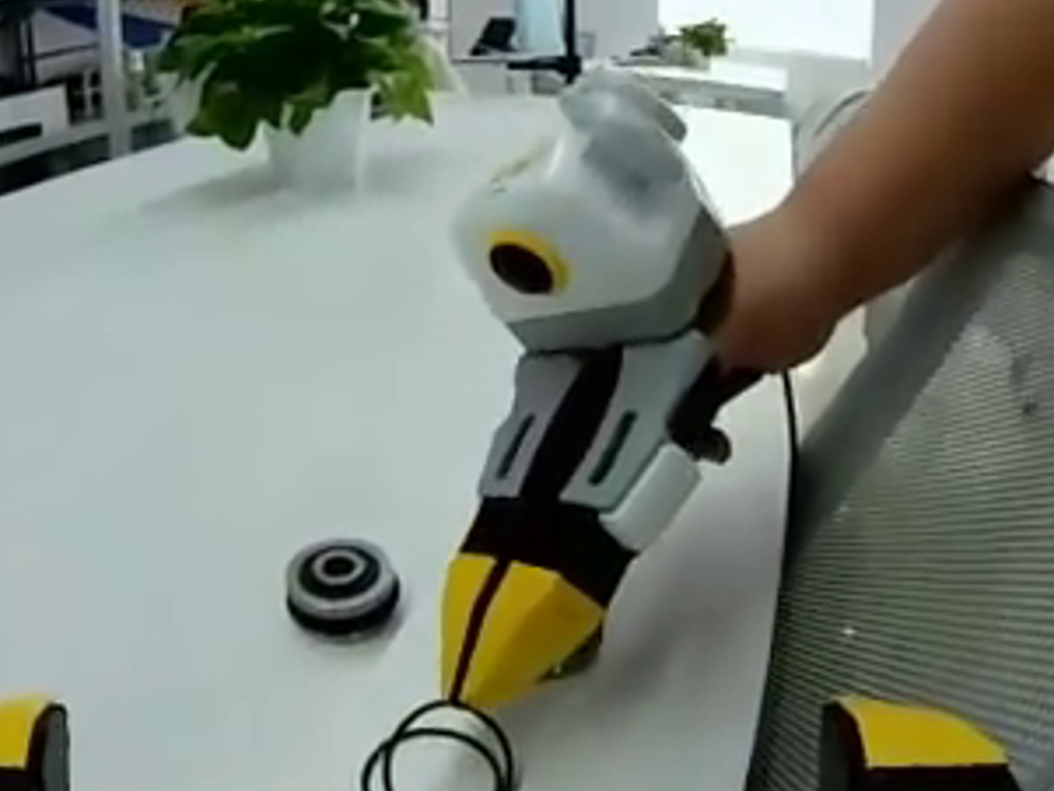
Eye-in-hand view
The camera sees the wheel at <341, 589> at a depth of 10 inches.
The camera is separated from the potted plant at <288, 47> by 32 inches.
